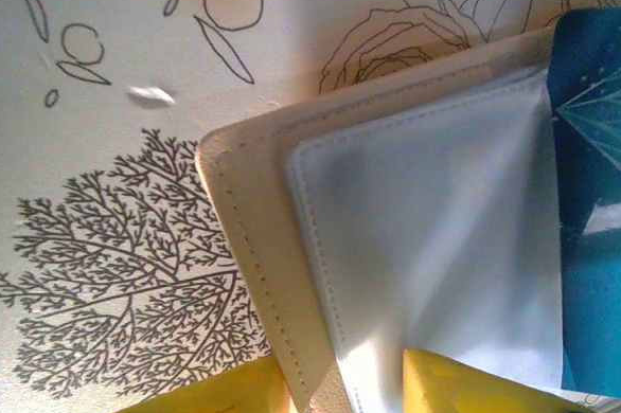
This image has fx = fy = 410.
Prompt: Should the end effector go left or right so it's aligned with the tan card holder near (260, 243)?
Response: Left, no doubt.

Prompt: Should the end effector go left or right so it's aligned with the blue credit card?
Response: Right, no doubt.

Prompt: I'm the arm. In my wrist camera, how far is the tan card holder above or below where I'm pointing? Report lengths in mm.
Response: A correction of 37 millimeters up.

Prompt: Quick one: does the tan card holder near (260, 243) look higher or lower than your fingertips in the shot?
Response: In the shot, the tan card holder near (260, 243) appears higher than the fingertips.

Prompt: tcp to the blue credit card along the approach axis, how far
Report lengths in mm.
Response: Around 5 millimeters forward.

